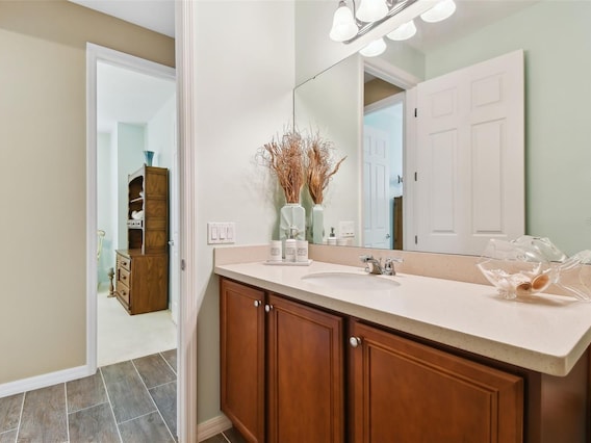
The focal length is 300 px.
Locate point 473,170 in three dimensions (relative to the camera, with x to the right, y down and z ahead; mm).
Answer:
(685, -198, 1165)

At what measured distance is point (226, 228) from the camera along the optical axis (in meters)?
1.59

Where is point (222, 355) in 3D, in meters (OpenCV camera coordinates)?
(-0.38, 0.69, 1.55)

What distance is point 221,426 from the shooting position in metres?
1.56

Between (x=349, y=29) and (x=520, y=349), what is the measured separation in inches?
63.3

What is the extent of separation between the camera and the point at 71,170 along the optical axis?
2.16 metres

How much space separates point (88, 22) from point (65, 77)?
48 cm

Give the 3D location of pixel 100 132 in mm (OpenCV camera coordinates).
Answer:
(-3434, -1566, 5208)

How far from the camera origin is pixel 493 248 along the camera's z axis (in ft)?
3.41

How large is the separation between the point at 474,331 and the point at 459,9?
4.18 feet

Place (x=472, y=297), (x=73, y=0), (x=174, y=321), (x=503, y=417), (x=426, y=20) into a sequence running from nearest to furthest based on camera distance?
(x=503, y=417) → (x=472, y=297) → (x=426, y=20) → (x=73, y=0) → (x=174, y=321)

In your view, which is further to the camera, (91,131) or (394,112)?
(91,131)

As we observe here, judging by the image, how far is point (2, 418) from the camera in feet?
5.45

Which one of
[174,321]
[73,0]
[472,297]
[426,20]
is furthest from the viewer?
[174,321]

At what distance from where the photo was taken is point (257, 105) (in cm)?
176

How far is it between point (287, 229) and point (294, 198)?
0.63 ft

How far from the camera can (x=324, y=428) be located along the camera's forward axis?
96cm

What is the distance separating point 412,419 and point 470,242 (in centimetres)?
70

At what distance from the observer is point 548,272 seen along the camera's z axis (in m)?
0.84

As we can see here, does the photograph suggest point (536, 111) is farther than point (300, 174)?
No

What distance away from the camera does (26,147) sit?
200cm

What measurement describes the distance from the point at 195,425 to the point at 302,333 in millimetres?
905

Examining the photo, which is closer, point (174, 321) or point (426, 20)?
point (426, 20)
